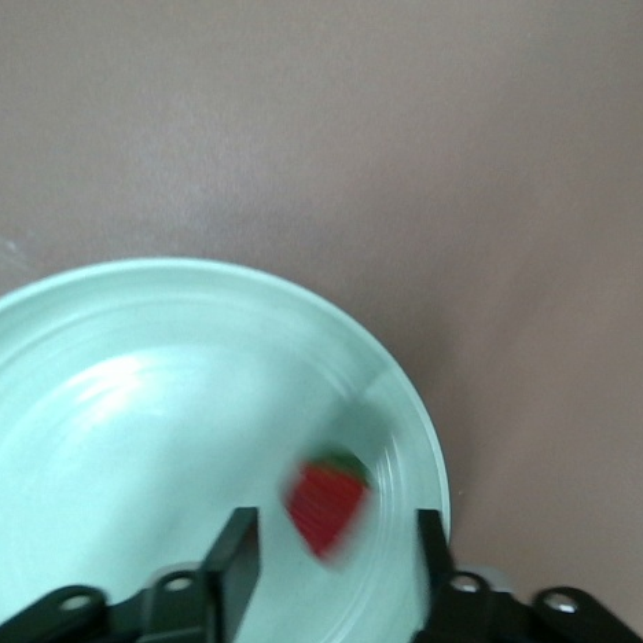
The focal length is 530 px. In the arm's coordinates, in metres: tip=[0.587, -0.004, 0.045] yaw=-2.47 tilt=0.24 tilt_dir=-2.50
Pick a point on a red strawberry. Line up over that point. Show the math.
Red strawberry: pixel (330, 488)
Spot straight below the gripper: (319, 494)
Error right in the image ~ 0.004 m
Error up in the image ~ 0.002 m
Image right, in the arm's axes = (cos(yaw), sin(yaw)) = (cos(-2.47), sin(-2.47)) = (-0.783, -0.622)
Image up, in the arm's axes = (-sin(yaw), cos(yaw)) = (0.622, -0.783)
Move = error right * image right + error up * image up = 0.004 * (-0.783, -0.622) + 0.002 * (0.622, -0.783) = (-0.002, -0.004) m
Target = tip + move = (0.587, -0.004) + (-0.002, -0.004) = (0.585, -0.008) m
Distance to move = sqrt((-0.002)**2 + (-0.004)**2) = 0.004 m
Lined up already (within 0.02 m)? 0.004 < 0.02, so yes
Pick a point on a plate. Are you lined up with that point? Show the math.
Plate: pixel (122, 401)
Spot straight below the gripper: (319, 494)
Error right in the image ~ -0.069 m
Error up in the image ~ 0.037 m
Image right, in the arm's axes = (cos(yaw), sin(yaw)) = (cos(-2.47), sin(-2.47)) = (-0.783, -0.622)
Image up, in the arm's axes = (-sin(yaw), cos(yaw)) = (0.622, -0.783)
Move = error right * image right + error up * image up = -0.069 * (-0.783, -0.622) + 0.037 * (0.622, -0.783) = (0.077, 0.014) m
Target = tip + move = (0.587, -0.004) + (0.077, 0.014) = (0.664, 0.010) m
Distance to move = sqrt(0.077**2 + 0.014**2) = 0.078 m
Lined up (within 0.02 m)? 0.078 >= 0.02, so no
